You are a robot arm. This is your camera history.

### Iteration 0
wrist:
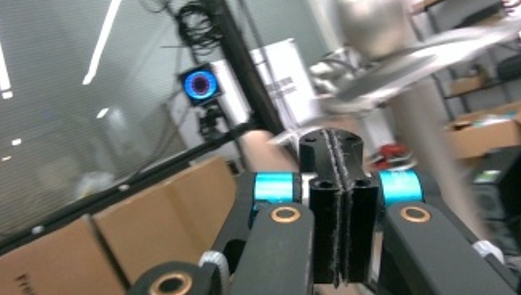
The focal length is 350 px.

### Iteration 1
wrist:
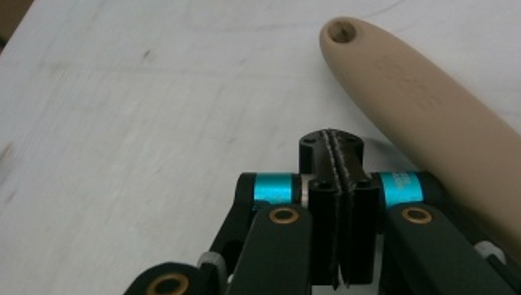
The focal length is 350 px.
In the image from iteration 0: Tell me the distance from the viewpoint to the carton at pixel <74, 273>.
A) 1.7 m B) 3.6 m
A) 1.7 m
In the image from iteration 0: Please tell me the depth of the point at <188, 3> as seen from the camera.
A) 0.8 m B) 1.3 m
B) 1.3 m
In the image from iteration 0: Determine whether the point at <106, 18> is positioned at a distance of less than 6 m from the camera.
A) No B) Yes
B) Yes
